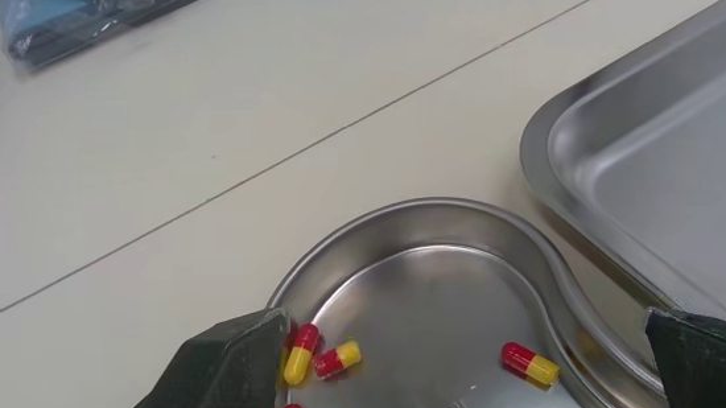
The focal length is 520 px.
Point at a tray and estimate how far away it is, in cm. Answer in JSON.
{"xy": [436, 281], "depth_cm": 19.3}
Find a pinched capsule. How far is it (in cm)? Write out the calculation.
Pixel: (338, 359)
Edges: (315, 370), (358, 349)
Size in the image = sqrt((358 - 315)^2 + (370 - 349)^2) = 48 px
True size: about 1.7 cm
Depth = focal length * true size / size in the image = 520 * 1.7 / 48 = 18.4 cm
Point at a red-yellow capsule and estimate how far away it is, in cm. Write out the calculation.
Pixel: (306, 341)
Edges: (289, 384), (312, 325)
Size in the image = sqrt((312 - 289)^2 + (384 - 325)^2) = 63 px
True size: about 2.2 cm
Depth = focal length * true size / size in the image = 520 * 2.2 / 63 = 18.2 cm
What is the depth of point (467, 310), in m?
0.185
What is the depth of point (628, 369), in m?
0.145
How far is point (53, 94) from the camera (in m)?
0.329
